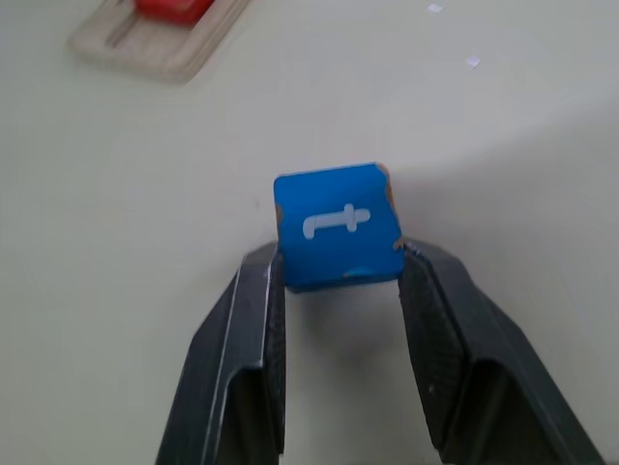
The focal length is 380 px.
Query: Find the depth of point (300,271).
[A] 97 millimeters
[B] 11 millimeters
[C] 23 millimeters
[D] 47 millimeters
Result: [A] 97 millimeters
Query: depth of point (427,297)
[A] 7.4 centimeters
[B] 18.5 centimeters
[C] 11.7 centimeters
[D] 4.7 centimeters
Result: [A] 7.4 centimeters
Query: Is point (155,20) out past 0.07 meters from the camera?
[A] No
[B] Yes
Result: [B] Yes
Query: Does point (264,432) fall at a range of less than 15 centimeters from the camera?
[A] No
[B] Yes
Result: [B] Yes
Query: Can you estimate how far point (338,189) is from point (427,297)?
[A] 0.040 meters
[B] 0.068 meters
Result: [A] 0.040 meters
